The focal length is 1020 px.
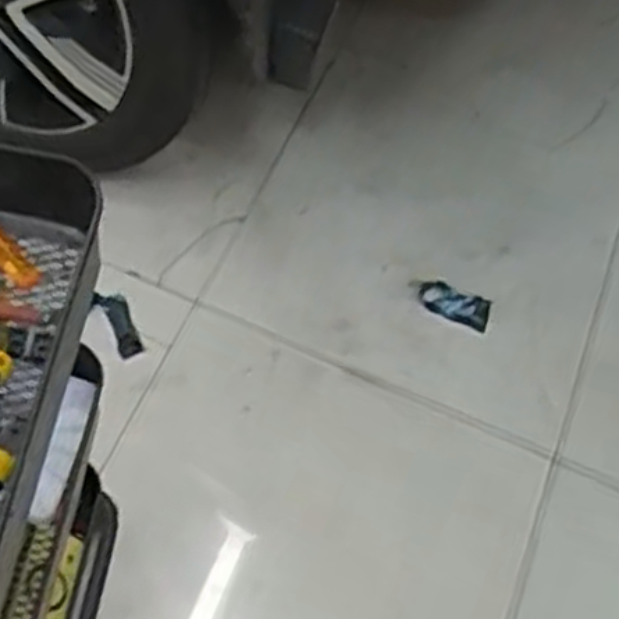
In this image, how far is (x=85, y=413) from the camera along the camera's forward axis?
102.3 centimetres

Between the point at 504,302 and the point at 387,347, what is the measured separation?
0.722 feet

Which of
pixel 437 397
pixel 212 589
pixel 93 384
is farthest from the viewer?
pixel 437 397

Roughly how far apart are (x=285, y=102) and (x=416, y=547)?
742 millimetres

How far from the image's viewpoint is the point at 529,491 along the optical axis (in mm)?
1551

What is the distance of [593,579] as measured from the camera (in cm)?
159.6

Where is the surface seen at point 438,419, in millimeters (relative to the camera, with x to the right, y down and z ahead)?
(197, 169, 1600)

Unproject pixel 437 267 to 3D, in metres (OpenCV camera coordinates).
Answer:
(0.211, -0.070, 1.734)

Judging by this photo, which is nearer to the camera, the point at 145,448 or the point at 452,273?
the point at 145,448

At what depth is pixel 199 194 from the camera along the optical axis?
1.819 meters

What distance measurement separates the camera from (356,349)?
66.02 inches

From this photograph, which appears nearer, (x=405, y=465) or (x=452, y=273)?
(x=405, y=465)

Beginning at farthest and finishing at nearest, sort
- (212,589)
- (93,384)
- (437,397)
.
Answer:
1. (437,397)
2. (212,589)
3. (93,384)

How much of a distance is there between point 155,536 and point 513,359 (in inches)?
25.14

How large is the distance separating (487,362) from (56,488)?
0.881 m

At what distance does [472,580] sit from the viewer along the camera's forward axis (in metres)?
1.493

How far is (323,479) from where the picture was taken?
1.543 meters

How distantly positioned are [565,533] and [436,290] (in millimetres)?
432

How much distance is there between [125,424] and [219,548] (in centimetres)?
23.7

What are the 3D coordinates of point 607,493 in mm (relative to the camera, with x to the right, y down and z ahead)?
(443, 276, 1591)

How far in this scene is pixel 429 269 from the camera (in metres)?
1.740

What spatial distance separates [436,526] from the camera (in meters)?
1.521
